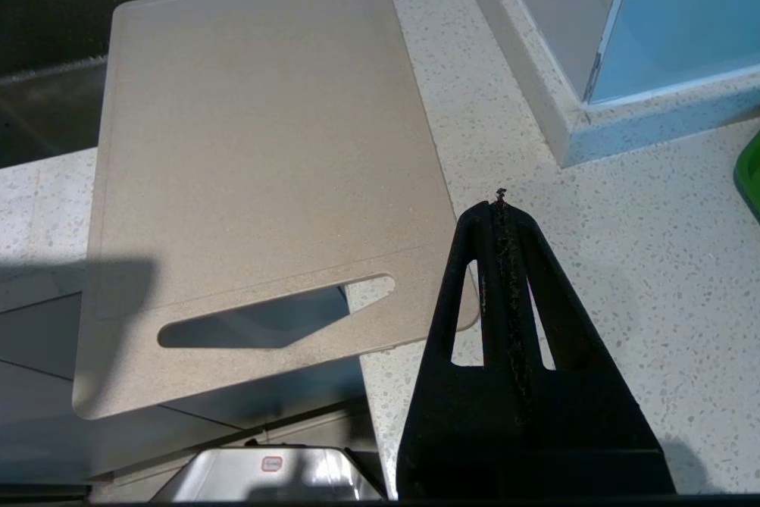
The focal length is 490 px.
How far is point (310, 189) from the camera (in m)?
0.36
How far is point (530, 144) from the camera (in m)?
0.38
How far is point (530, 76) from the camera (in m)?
0.38
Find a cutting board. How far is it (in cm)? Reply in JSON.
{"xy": [270, 187], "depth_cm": 36.7}
